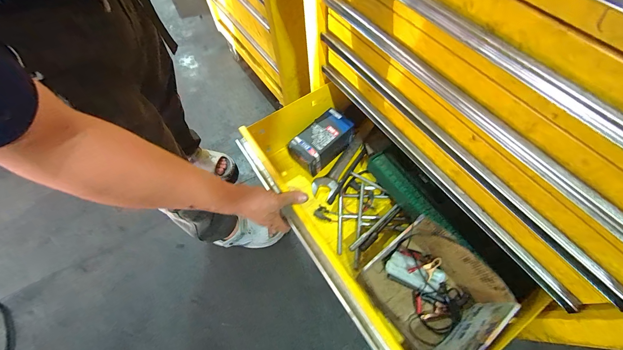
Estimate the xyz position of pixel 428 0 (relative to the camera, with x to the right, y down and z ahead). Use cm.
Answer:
(13.5, -20.2, 31.8)

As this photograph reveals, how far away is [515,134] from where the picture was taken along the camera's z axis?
12.70 inches

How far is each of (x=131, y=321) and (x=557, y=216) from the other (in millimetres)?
1176

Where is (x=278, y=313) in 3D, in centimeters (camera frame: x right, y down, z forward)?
(-11.0, 46.4, 91.9)

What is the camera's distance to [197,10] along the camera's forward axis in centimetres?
196.5

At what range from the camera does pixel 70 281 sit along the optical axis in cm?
100.2

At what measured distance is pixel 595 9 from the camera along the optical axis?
0.691 ft

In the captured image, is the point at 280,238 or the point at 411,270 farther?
the point at 280,238

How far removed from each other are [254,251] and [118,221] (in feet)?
1.895

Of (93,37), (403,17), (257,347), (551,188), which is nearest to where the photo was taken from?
(551,188)

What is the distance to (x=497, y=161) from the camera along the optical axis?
36.9cm

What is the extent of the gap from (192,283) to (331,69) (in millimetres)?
870

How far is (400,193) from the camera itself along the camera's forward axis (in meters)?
0.593

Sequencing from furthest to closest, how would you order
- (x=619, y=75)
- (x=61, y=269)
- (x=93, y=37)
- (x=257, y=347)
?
(x=61, y=269), (x=257, y=347), (x=93, y=37), (x=619, y=75)

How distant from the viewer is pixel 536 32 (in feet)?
0.830

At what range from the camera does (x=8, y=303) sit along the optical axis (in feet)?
3.251

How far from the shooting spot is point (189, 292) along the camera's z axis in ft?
3.184

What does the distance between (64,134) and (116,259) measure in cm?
99.8

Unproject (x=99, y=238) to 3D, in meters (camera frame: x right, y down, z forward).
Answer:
(-0.831, 0.249, 1.078)

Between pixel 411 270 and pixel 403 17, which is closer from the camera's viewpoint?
pixel 403 17

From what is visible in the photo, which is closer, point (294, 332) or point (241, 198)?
point (241, 198)

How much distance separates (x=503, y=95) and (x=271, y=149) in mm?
507

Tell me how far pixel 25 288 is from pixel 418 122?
4.718 feet
